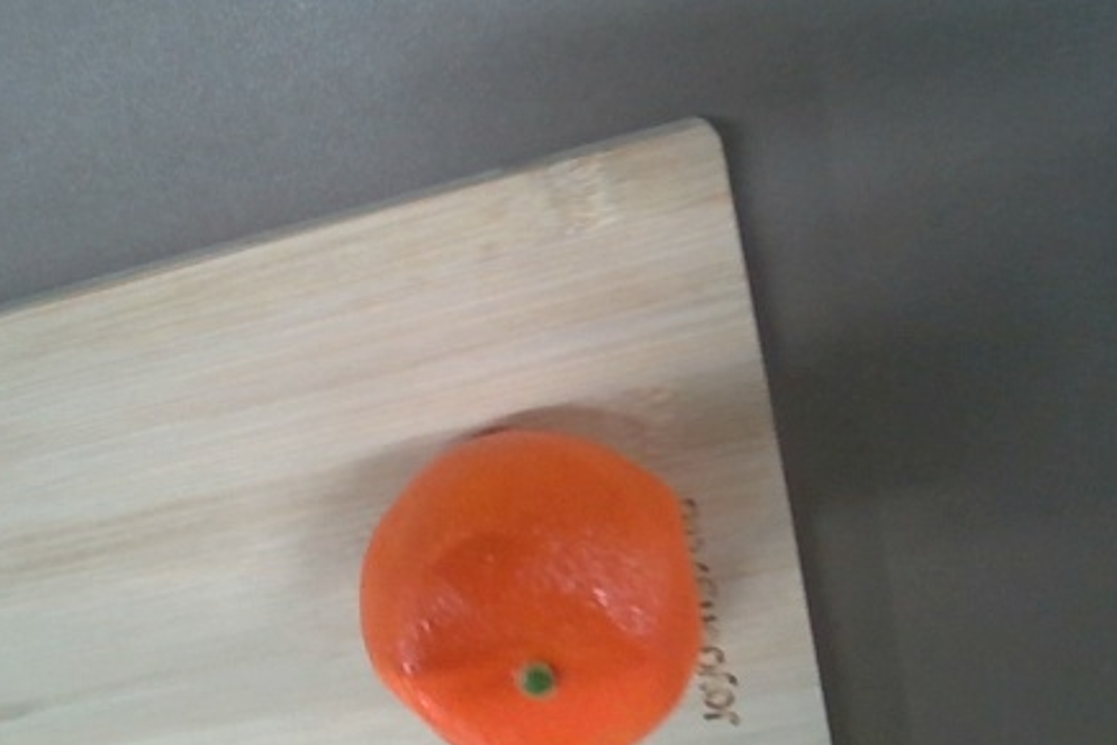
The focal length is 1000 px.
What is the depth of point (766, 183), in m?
0.225
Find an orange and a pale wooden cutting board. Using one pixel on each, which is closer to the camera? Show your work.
Orange: at (530, 584), depth: about 19.3 cm
Pale wooden cutting board: at (78, 515), depth: about 25.5 cm
Compare the depths: 19.3 < 25.5
Closer to the camera: orange
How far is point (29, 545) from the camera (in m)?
0.260
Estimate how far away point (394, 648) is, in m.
0.205
